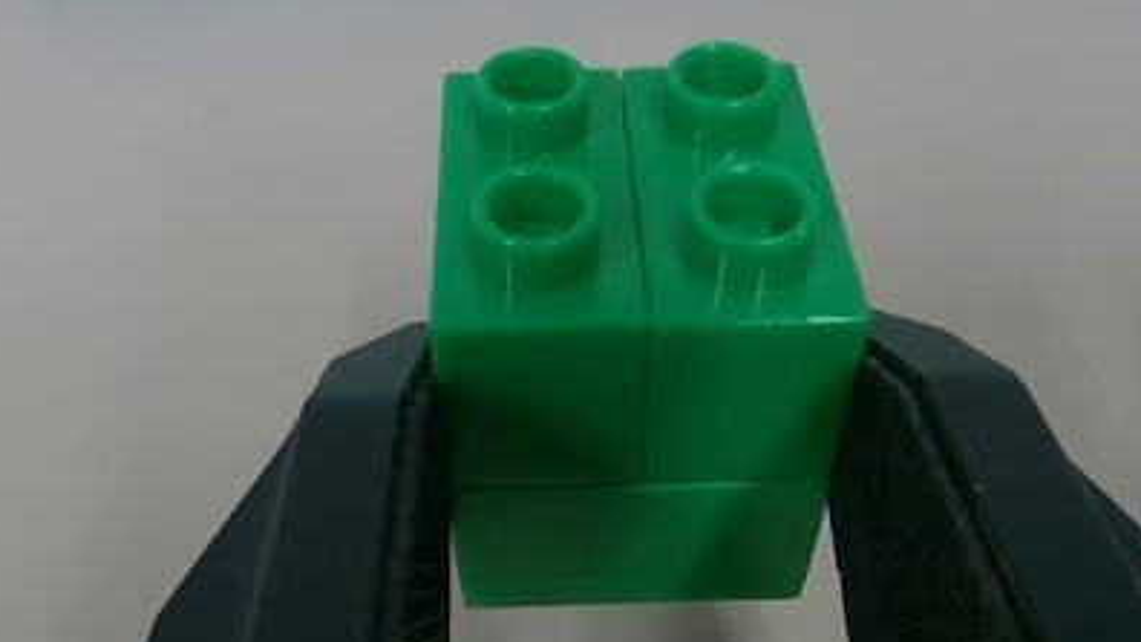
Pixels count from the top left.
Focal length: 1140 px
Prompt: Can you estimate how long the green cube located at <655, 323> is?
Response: 49 mm

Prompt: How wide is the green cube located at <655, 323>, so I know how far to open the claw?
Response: 31 mm

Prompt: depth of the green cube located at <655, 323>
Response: 82 mm

